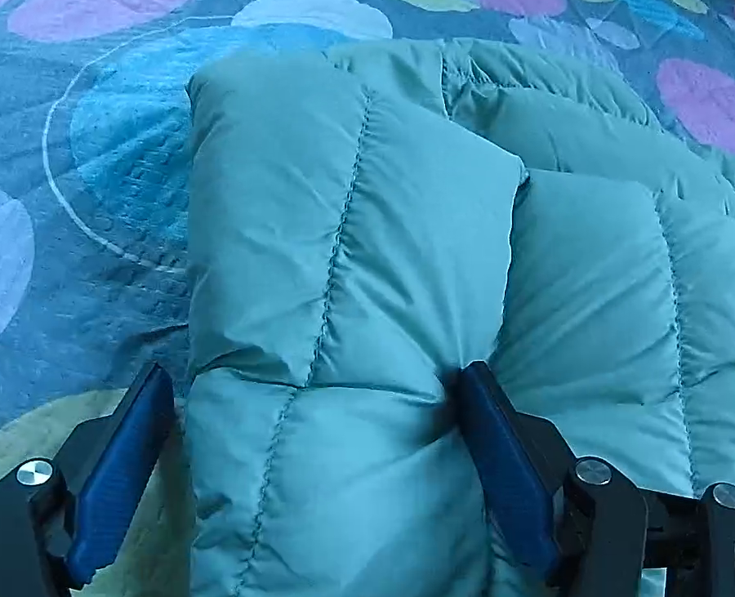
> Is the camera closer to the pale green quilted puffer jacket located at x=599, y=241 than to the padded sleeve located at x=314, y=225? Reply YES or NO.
NO
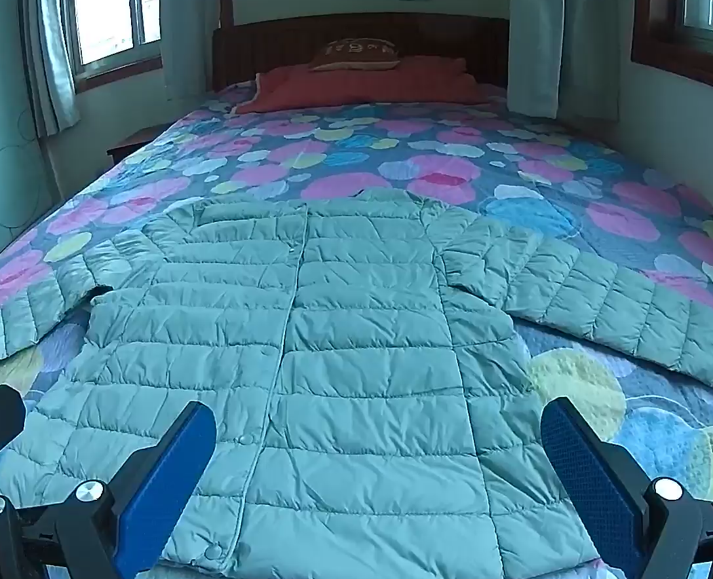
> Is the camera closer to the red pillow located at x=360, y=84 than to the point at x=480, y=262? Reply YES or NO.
NO
